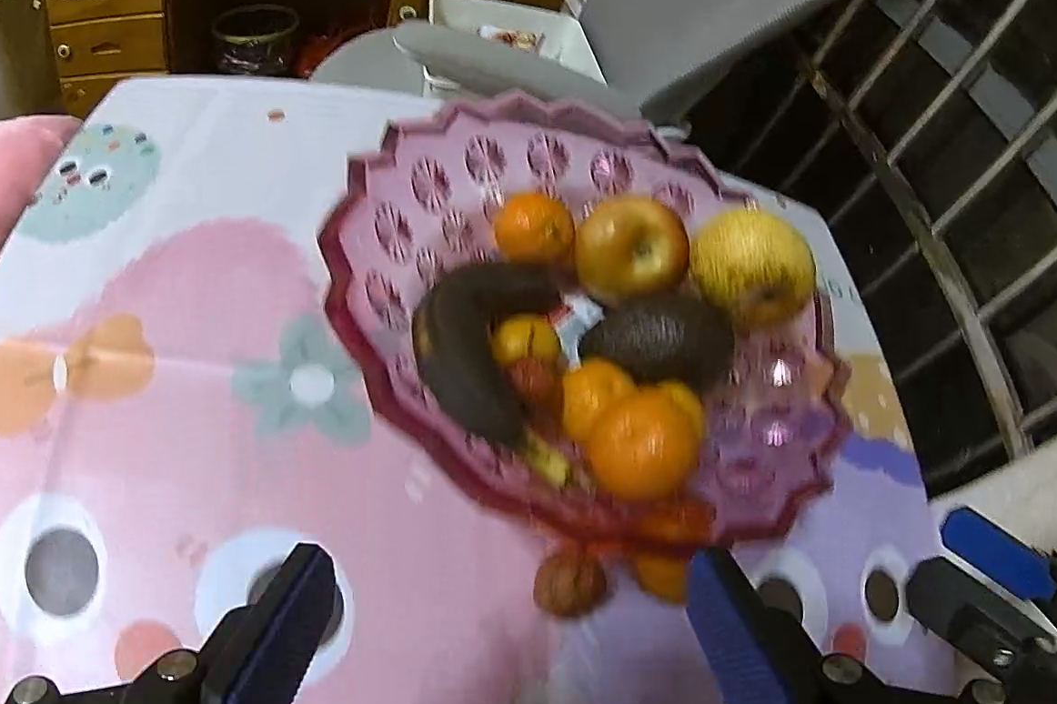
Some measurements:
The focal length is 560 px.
est. distance the apple near (x=630, y=249) to the brown fruit near (x=569, y=586) ... 17.1 cm
closer to camera (the tiny orange near (x=534, y=228) vs the brown fruit near (x=569, y=586)) ... the brown fruit
the tiny orange near (x=534, y=228) real width ... 4.3 cm
